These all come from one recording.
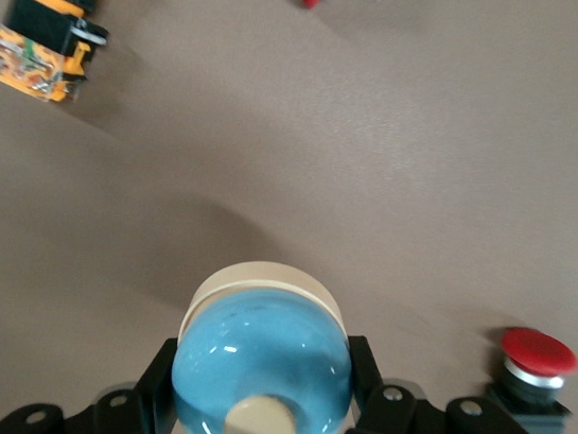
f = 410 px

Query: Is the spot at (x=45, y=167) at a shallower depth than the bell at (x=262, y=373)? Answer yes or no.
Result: no
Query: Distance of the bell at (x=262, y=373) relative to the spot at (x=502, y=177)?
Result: about 7.3 in
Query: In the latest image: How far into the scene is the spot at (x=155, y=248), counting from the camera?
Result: about 9.1 in
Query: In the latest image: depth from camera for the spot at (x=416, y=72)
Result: about 8.5 in
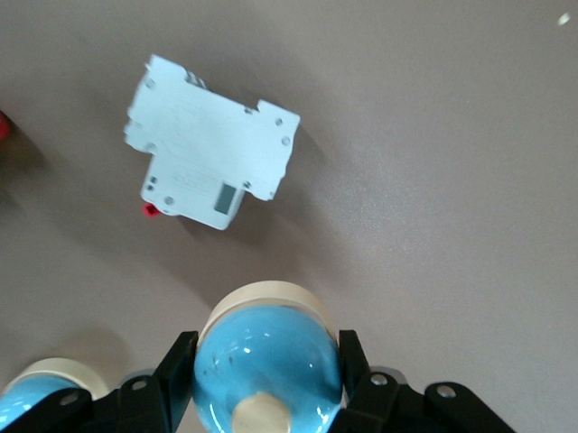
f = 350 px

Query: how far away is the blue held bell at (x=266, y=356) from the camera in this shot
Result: about 4.7 in
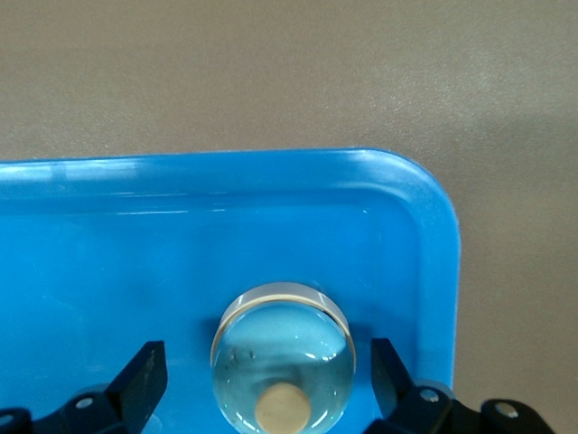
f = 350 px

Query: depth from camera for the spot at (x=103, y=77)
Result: about 5.8 in
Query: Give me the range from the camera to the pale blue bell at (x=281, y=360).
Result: about 5.0 in
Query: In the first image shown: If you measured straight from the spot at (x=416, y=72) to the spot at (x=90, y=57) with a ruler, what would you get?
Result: about 6.7 in
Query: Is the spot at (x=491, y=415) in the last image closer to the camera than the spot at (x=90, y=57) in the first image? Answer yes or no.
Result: yes
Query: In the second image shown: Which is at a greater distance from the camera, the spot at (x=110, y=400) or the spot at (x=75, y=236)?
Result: the spot at (x=75, y=236)
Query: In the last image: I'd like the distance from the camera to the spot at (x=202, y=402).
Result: about 6.8 in
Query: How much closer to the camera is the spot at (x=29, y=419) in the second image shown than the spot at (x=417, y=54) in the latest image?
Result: 1.9 in
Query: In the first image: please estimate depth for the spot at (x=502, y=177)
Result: about 9.1 in
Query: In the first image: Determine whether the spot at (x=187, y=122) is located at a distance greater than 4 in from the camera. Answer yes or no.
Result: yes
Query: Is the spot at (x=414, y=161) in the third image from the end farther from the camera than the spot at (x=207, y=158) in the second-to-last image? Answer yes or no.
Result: yes
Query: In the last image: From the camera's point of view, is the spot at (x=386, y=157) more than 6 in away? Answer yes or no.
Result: no
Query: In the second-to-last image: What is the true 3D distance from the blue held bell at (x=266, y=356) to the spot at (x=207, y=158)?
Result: about 3.7 in
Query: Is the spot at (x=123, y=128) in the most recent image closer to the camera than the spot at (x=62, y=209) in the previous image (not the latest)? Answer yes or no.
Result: yes
